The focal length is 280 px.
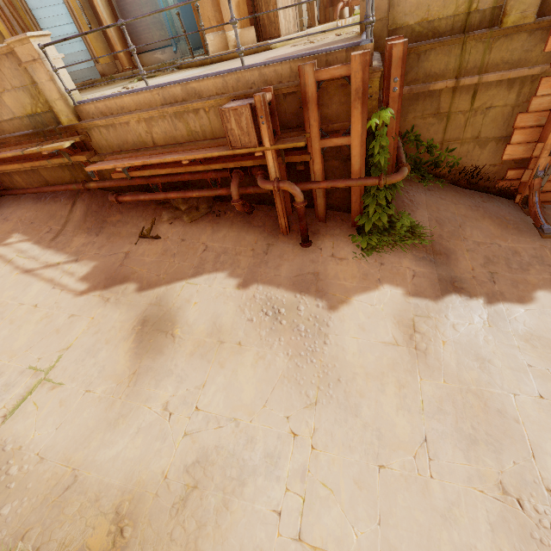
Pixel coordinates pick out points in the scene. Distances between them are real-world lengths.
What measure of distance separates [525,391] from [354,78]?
16.4 feet

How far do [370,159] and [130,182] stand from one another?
17.8 feet

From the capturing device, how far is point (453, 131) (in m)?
6.11

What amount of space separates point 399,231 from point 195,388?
15.7 feet

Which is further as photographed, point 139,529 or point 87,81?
point 87,81

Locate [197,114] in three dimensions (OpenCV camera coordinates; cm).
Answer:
(-150, -309, 530)

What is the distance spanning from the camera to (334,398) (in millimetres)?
3885

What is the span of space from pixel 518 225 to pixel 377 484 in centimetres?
589

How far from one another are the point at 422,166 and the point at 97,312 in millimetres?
7837

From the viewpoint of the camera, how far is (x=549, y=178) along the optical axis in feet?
19.5

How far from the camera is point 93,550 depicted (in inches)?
111

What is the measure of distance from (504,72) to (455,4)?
5.01 feet

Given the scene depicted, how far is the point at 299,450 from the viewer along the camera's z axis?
349 centimetres

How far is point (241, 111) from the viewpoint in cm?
444

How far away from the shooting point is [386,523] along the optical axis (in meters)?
2.95

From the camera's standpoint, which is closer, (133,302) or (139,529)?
(139,529)

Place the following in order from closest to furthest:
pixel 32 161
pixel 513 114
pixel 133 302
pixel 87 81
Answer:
1. pixel 133 302
2. pixel 513 114
3. pixel 32 161
4. pixel 87 81

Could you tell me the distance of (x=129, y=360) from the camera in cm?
446

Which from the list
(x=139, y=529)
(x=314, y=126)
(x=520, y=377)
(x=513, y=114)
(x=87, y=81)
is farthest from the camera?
(x=87, y=81)

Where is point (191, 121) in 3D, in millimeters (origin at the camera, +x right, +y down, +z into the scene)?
(-1651, -3022, 5418)

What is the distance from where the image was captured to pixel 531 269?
505 cm

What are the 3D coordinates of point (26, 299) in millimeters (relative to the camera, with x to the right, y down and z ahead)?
(-4965, 472, 5488)

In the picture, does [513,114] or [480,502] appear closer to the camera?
[480,502]
